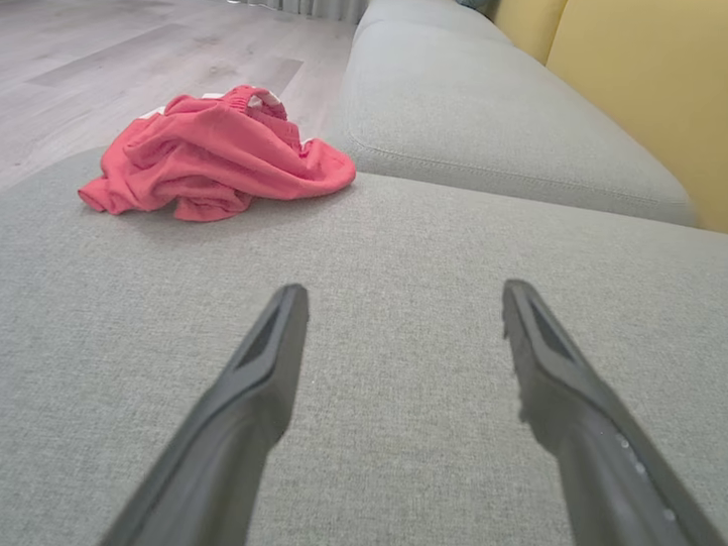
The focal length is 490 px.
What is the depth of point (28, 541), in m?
0.170
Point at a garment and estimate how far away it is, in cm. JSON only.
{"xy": [208, 153], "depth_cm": 33.5}
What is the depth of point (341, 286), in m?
0.308
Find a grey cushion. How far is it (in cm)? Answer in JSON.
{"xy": [455, 115], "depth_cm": 73.4}
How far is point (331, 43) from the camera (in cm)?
281.3
